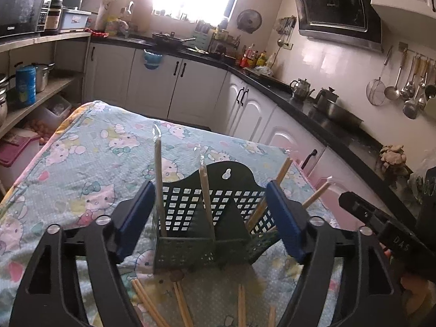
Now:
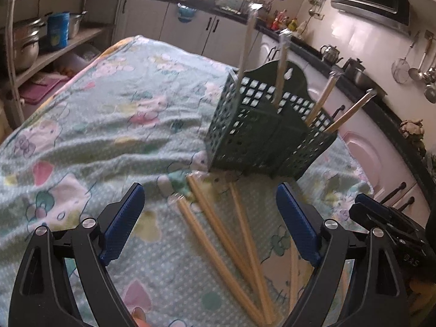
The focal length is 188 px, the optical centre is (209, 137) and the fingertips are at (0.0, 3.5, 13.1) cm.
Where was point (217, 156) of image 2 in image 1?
[157, 260]
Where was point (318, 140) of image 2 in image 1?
[264, 238]
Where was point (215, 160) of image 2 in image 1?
[156, 263]
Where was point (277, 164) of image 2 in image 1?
[226, 257]
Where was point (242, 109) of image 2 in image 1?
[165, 240]
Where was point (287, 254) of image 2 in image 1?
out of view
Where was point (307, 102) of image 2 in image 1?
[256, 194]
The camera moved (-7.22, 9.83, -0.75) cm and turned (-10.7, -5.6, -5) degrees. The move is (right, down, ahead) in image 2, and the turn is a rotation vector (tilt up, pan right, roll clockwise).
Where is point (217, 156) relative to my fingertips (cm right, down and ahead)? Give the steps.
Same point in image 1: (157, 260)
Lens distortion: too large to triangulate
Estimated depth ≈ 24.2 cm
Right of the camera = (x - centre x) · depth / focal length = (217 - 209) · 24.2 / 188 = 1.0 cm
Down from the camera = (y - centre y) · depth / focal length = (156 - 137) · 24.2 / 188 = 2.4 cm
Offset = (right, down, depth) - fingertips = (1.0, 2.4, 24.2) - (0.0, 3.5, 13.1) = (1.0, -1.1, 11.1) cm
Would the fingertips close on that exact spot? no
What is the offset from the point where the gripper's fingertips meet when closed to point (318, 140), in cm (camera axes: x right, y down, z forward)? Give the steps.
Same point in image 1: (264, 238)
Lens distortion: too large to triangulate
Estimated depth ≈ 24.3 cm
Right of the camera ≈ 16.1 cm
Down from the camera ≈ 0.4 cm
Offset = (right, down, depth) - fingertips = (16.1, 0.4, 24.3) - (0.0, 3.5, 13.1) = (16.1, -3.1, 11.2) cm
Would the fingertips close on that exact spot? no
